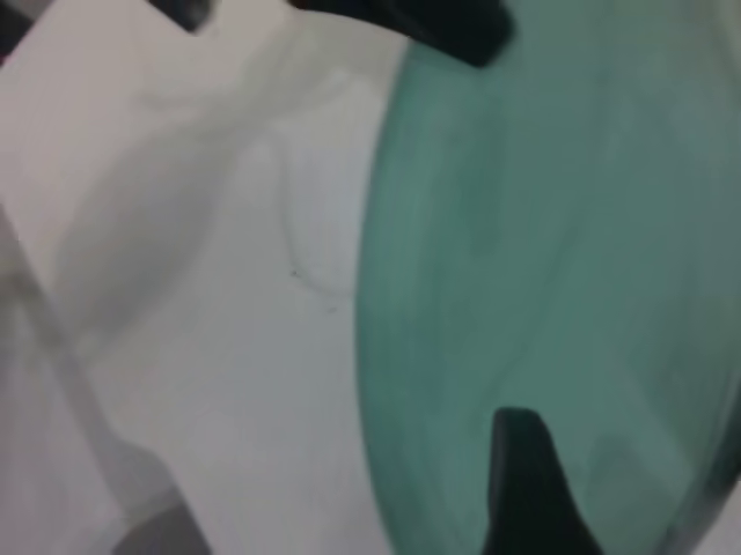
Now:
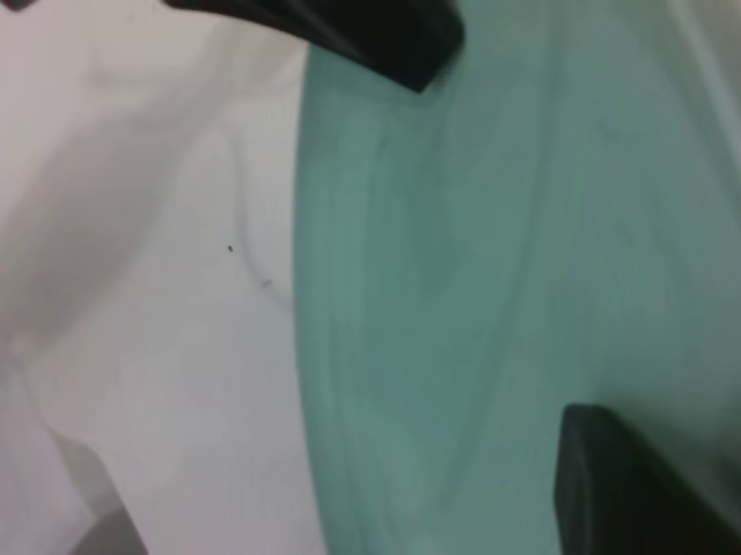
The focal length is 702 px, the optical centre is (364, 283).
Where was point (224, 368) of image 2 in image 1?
[285, 386]
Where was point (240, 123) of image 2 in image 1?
[302, 158]
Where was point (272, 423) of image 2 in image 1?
[332, 440]
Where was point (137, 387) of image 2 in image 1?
[201, 402]
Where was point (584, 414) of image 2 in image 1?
on the gripper
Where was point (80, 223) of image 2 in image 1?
[146, 247]
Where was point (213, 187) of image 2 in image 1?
[276, 217]
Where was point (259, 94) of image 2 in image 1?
[321, 131]
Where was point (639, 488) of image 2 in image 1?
on the gripper
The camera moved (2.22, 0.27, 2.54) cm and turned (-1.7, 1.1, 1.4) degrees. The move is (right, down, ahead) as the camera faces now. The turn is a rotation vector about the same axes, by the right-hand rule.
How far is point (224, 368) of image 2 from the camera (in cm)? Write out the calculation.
Same point in image 1: (285, 386)
Lens distortion: small
Corrected for the turn = (285, 386) rotated by (1.7, -1.1, -1.4) degrees = (274, 367)
Disparity in x = 274 - 224 = 50 px
Pixels from centre = 274 - 364 = -90 px
Depth = (focal length * move right - pixels from centre * move ahead) / disparity = (702 * 2.22 - (-90) * 2.54) / 50 = (1558.44 - (-228.6)) / 50 = 1787.04 / 50 = 35.7 cm
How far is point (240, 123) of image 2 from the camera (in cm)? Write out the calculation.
Same point in image 1: (302, 158)
Lens distortion: small
Corrected for the turn = (302, 158) rotated by (1.7, -1.1, -1.4) degrees = (285, 138)
Disparity in x = 285 - 240 = 45 px
Pixels from centre = 285 - 364 = -79 px
Depth = (focal length * move right - pixels from centre * move ahead) / disparity = (702 * 2.22 - (-79) * 2.54) / 45 = (1558.44 - (-200.66)) / 45 = 1759.1 / 45 = 39.1 cm
